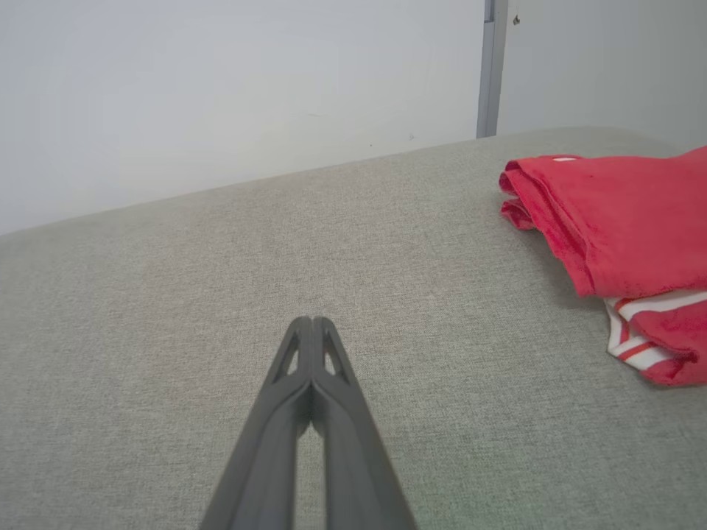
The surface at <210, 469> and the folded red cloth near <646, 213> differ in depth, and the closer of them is the surface at <210, 469>.
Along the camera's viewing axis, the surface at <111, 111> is 50.6 centimeters out.
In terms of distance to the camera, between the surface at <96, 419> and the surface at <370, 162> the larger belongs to the surface at <370, 162>.
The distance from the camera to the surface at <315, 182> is 38.4 centimeters.
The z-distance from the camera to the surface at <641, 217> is 22.4 centimeters.
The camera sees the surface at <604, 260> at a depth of 20.1 centimeters.
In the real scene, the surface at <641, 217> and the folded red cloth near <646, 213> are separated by 0.5 centimeters, point to point.
